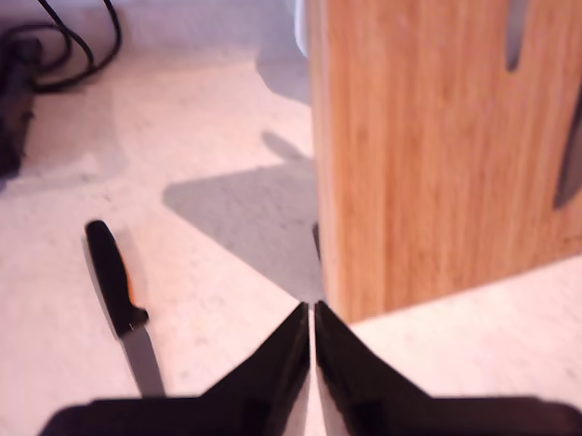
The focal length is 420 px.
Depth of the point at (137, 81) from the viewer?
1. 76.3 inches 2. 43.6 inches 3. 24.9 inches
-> 3.
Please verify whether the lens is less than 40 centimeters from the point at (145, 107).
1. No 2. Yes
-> 1.
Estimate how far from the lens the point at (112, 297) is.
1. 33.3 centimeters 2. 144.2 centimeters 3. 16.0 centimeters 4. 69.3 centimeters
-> 1.
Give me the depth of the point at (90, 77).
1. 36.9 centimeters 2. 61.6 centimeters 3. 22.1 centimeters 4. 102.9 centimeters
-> 2.
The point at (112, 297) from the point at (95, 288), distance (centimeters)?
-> 3.1 centimeters
